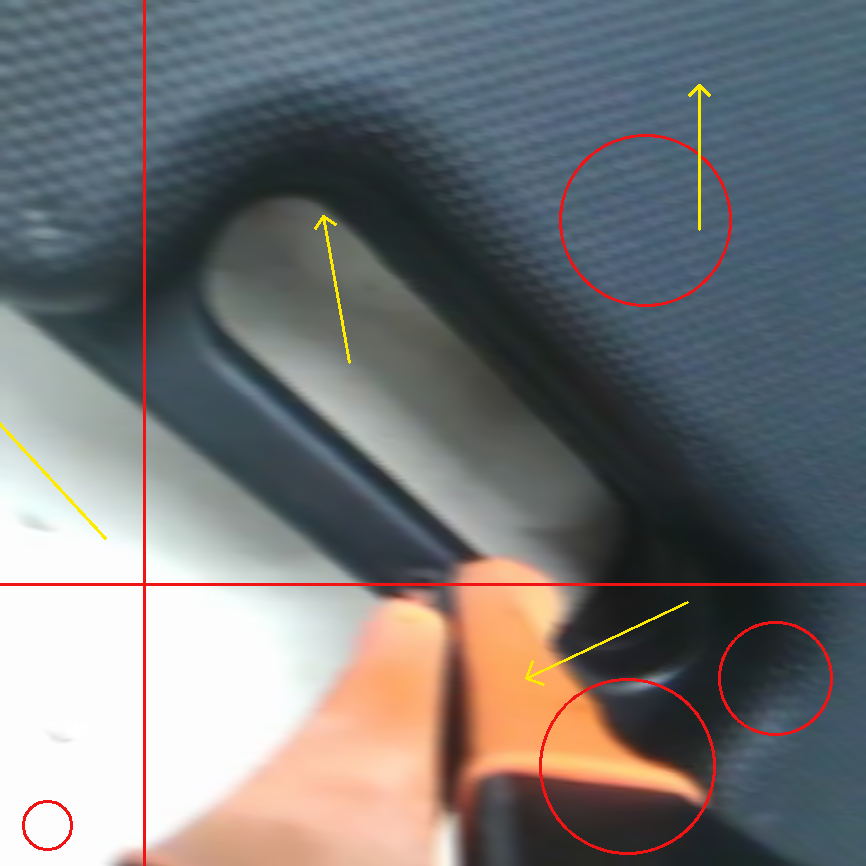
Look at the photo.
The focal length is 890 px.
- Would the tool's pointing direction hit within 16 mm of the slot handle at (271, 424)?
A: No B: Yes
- A
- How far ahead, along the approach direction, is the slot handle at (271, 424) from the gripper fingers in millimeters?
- 5 mm
